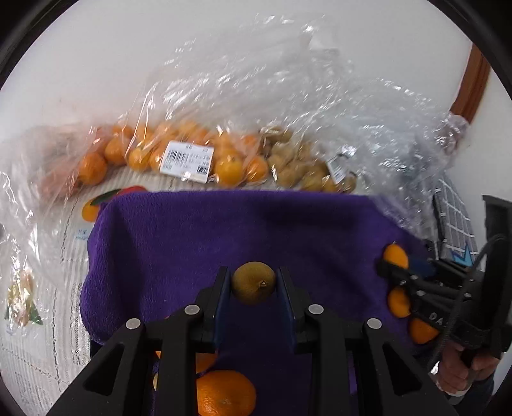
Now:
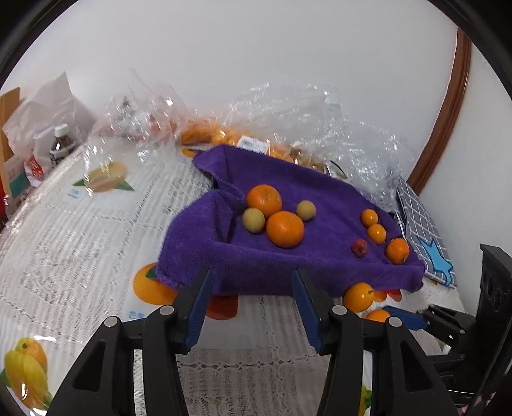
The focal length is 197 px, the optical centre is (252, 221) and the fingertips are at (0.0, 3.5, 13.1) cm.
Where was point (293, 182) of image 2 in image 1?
[262, 224]
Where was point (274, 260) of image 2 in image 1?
out of view
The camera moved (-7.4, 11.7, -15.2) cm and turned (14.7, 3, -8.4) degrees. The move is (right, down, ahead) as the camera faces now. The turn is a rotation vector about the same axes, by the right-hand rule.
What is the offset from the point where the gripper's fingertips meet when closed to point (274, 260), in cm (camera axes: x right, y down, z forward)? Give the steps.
Match in image 1: out of view, so can't triangulate
Estimated depth ≈ 14.6 cm
Right of the camera = (x - centre x) * depth / focal length = (274 - 252) * 14.6 / 197 = 1.6 cm
Down from the camera = (y - centre y) * depth / focal length = (260 - 221) * 14.6 / 197 = 2.9 cm
From the fingertips = (right, down, depth) - fingertips = (1.6, 2.9, 14.6) - (0.0, 3.5, 13.1) = (1.6, -0.6, 1.5) cm
Between the fingers? no
